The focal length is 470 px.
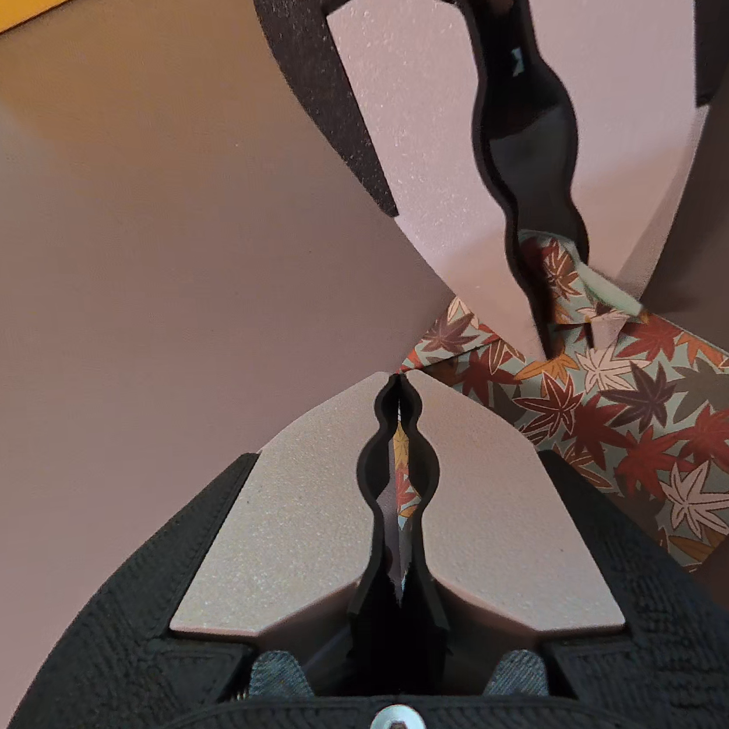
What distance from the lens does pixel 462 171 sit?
10.8 cm

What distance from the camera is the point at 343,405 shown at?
0.360 ft

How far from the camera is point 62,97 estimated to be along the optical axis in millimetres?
273

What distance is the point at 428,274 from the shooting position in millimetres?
158

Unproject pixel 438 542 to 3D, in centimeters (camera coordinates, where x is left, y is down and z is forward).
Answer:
(-1.2, 2.9, 7.2)

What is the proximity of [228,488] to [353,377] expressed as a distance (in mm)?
73

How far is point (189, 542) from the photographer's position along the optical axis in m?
0.076

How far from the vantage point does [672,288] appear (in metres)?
0.127

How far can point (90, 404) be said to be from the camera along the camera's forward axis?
0.193 meters

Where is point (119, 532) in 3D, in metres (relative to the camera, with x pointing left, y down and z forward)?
(0.085, 0.061, 0.167)

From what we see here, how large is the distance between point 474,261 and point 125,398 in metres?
0.143

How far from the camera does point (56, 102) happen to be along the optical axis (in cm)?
27.3

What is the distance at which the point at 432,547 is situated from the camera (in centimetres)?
7.1

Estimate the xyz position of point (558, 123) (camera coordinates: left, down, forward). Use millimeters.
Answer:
(-65, -78, 159)
